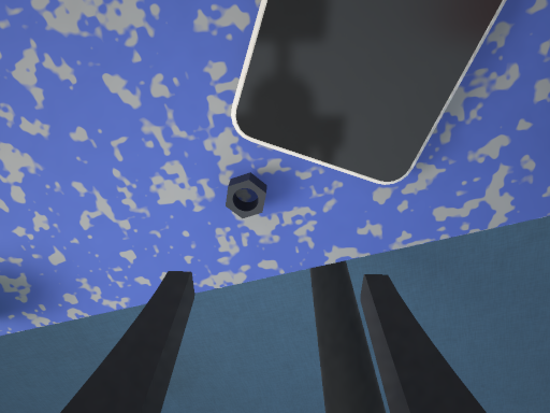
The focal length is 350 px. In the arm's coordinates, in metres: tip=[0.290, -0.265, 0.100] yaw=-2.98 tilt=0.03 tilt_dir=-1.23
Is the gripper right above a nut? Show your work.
Nut: pixel (241, 204)
Going straight down, the gripper lands at: (279, 191)
Error right in the picture ≈ -0.016 m
Error up in the picture ≈ -0.004 m
Picture right, in the arm's axes = (cos(yaw), sin(yaw)) = (cos(-2.98), sin(-2.98)) = (-0.987, -0.161)
Picture up, in the arm's axes = (-sin(yaw), cos(yaw)) = (0.161, -0.987)
Move = error right · picture right + error up · picture up = -0.016 · (-0.987, -0.161) + (-0.004) · (0.161, -0.987) = (0.015, 0.007) m
Target = tip + move = (0.290, -0.265) + (0.015, 0.007) = (0.305, -0.258) m
Distance to move = √(0.015² + 0.007²) = 0.017 m
Lined up (within 0.02 m)? 0.017 < 0.02, so yes
